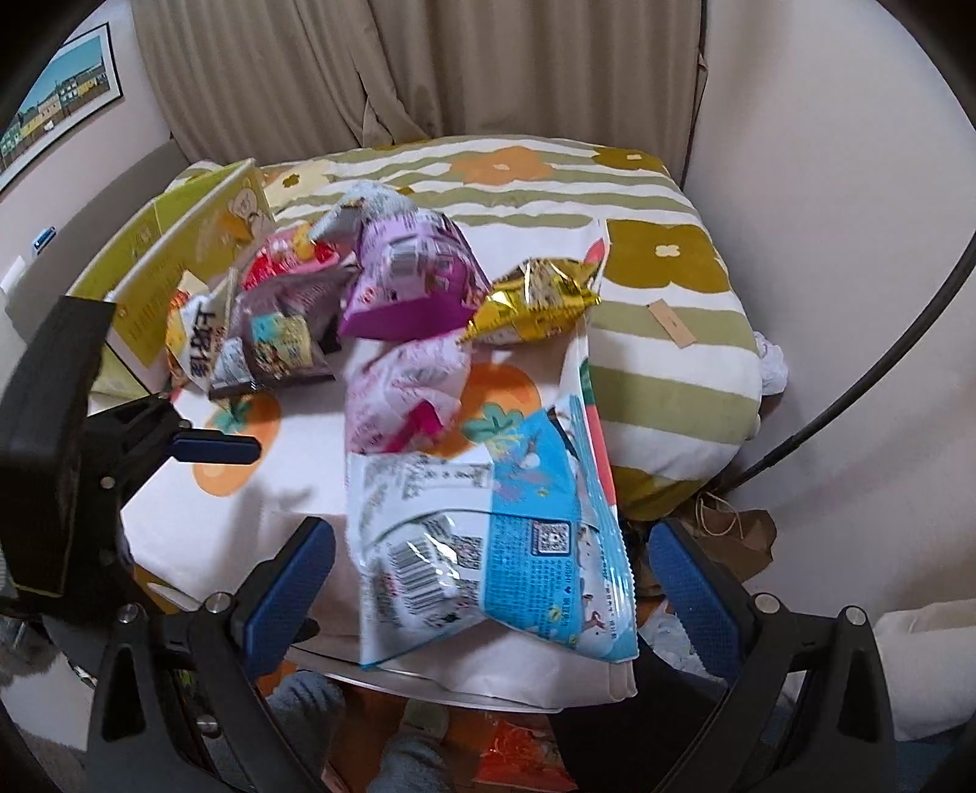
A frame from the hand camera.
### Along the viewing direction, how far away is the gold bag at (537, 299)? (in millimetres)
217 mm.

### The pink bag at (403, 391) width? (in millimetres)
76 mm.

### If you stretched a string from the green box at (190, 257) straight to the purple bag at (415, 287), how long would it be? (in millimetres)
290 mm.

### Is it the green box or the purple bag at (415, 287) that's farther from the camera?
The green box.

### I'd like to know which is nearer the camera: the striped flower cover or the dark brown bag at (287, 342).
The dark brown bag.

